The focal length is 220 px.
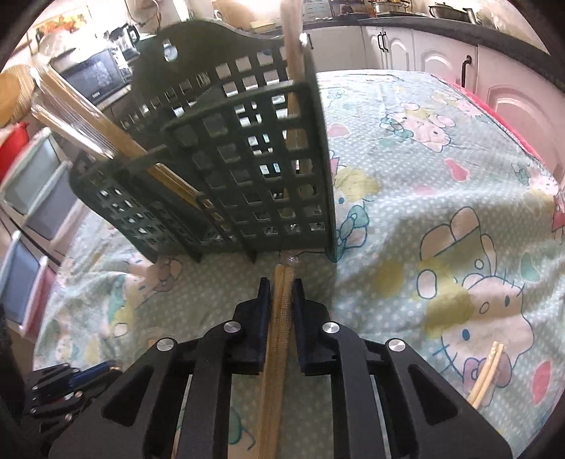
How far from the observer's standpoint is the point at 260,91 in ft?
0.202

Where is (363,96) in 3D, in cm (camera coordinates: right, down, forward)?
(13.0, -21.3, 27.4)

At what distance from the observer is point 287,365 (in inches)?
3.82

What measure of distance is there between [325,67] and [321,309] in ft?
5.514

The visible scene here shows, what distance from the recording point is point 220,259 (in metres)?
0.160

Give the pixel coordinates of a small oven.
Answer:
(95, 77)

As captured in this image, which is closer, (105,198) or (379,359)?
(379,359)

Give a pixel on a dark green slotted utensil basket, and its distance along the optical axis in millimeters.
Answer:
[247, 159], 86 millimeters

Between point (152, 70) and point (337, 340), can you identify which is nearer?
point (337, 340)

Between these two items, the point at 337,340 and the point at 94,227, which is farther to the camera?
the point at 94,227

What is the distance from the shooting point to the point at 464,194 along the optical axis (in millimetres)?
119

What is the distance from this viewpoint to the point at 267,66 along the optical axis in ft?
0.344

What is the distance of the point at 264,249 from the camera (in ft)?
0.492

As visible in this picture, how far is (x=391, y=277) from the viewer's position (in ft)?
0.378

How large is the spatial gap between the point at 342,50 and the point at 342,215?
160.5 centimetres

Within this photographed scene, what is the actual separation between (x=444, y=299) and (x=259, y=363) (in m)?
0.107

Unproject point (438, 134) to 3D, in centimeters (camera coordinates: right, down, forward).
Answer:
(18.1, -11.3, 18.2)

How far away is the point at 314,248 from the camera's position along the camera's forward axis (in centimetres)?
14.1

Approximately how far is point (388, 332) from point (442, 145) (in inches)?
7.87
